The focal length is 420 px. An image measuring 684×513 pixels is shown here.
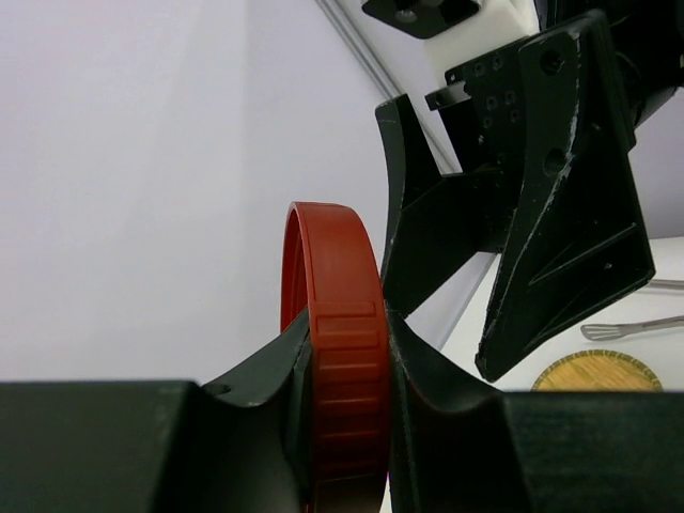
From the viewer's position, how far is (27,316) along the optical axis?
535 millimetres

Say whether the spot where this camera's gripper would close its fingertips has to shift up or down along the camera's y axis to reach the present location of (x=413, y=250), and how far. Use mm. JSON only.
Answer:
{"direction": "up", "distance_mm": 23}

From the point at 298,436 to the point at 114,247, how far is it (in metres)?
0.62

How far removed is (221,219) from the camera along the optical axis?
68.3 cm

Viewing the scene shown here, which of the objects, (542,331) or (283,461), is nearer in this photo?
(283,461)

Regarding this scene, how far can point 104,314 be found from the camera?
0.58m

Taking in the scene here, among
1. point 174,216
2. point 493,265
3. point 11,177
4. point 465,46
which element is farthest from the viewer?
point 493,265

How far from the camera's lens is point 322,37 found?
81.8 centimetres

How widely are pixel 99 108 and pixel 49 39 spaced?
0.342 ft

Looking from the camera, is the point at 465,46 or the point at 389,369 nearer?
the point at 389,369

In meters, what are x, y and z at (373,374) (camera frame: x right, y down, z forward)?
(0.006, 0.029, 0.102)

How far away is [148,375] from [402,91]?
0.73 meters

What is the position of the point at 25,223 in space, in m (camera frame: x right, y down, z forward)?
(-0.422, -0.044, 0.541)

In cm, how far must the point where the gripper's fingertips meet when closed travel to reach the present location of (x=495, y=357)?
5.5

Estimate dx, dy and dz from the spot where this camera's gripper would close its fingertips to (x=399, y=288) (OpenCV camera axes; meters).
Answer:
(0.026, -0.003, 0.069)

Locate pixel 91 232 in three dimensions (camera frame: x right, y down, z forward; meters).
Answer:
(-0.360, -0.035, 0.581)

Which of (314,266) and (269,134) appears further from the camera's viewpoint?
(269,134)

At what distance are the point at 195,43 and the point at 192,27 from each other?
0.03 metres

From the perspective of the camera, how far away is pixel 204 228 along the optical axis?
66.7cm

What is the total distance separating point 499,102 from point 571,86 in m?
0.05

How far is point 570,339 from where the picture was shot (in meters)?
0.70

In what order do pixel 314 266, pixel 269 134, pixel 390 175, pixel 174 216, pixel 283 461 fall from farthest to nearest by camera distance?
pixel 269 134
pixel 174 216
pixel 390 175
pixel 314 266
pixel 283 461

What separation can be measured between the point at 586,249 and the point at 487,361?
0.06m

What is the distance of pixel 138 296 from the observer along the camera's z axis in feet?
2.00

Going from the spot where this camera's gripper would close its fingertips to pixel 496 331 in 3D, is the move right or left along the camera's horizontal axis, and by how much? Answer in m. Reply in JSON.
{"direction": "right", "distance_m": 0.052}

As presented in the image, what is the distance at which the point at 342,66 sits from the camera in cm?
84.1

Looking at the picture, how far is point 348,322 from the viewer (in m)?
0.10
